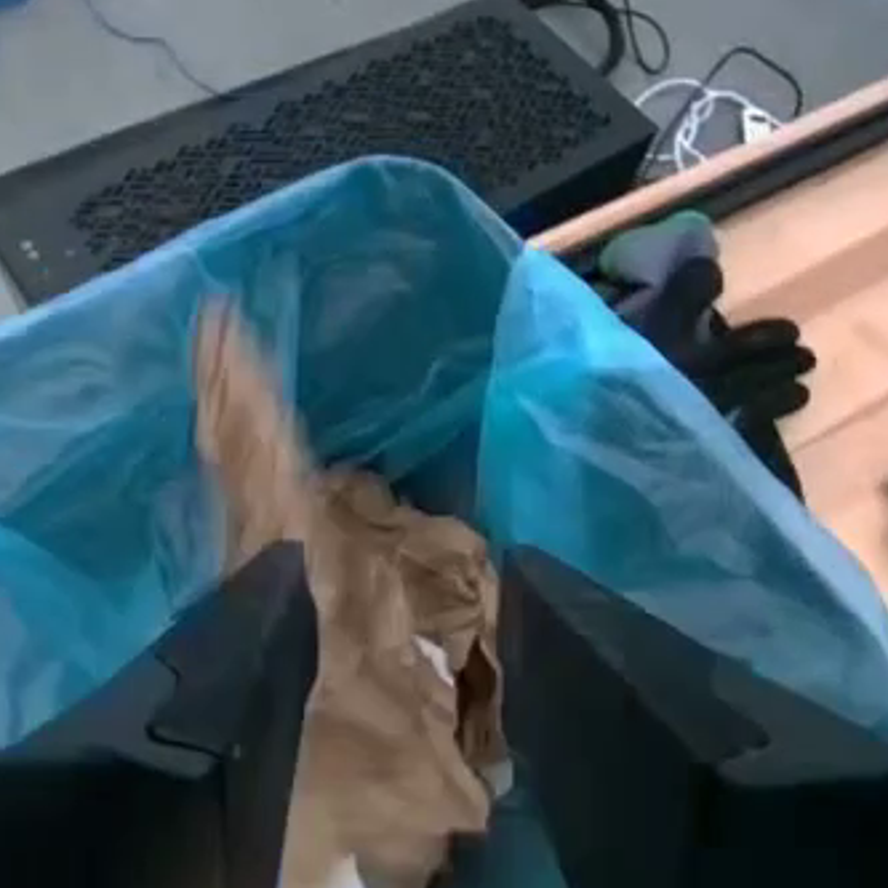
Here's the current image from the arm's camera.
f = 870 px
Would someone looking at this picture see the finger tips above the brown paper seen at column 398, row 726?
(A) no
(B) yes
(B) yes
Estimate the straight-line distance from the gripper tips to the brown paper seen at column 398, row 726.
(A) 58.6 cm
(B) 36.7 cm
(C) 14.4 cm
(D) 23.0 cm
(C) 14.4 cm
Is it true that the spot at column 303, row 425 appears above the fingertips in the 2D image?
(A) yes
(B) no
(A) yes
